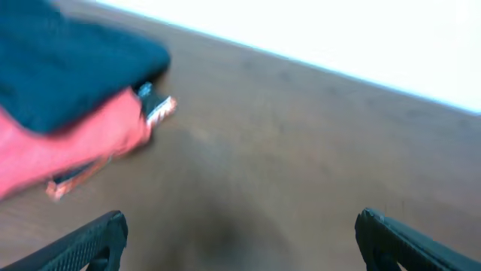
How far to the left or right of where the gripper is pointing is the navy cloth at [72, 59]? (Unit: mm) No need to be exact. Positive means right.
-179
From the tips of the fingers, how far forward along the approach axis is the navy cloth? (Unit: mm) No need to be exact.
193
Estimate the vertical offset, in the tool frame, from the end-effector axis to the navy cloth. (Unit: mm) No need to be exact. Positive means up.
32
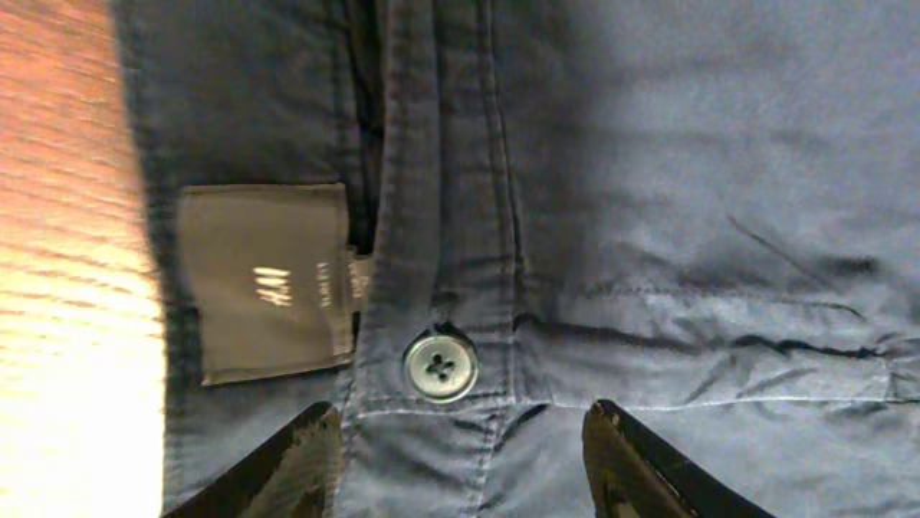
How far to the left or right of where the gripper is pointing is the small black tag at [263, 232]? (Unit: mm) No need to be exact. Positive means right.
-40
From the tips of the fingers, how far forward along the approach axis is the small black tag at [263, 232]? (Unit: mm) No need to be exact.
18
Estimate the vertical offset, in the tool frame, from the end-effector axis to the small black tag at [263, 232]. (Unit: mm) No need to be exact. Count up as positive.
35
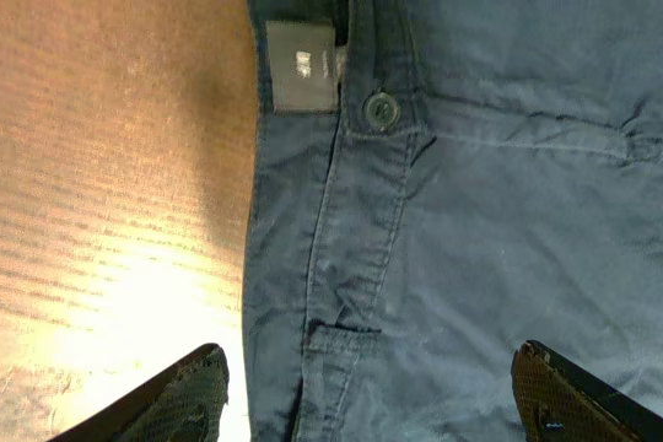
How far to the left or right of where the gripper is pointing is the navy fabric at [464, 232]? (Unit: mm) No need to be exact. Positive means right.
54
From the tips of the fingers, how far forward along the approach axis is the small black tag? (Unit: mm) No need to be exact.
132
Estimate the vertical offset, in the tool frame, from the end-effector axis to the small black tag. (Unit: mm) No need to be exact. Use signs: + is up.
66
